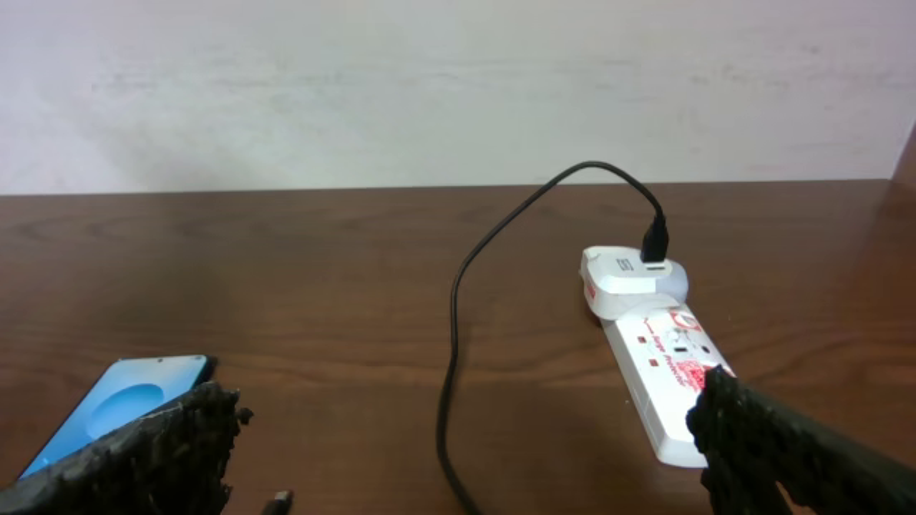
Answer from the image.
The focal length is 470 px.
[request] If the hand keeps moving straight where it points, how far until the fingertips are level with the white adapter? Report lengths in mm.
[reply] About 176 millimetres along the axis.
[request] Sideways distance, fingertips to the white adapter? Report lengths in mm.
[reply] It comes to 136 millimetres right.
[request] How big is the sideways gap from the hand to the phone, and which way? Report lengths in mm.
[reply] It's 216 millimetres left.
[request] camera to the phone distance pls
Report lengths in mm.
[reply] The phone sits about 317 millimetres away.
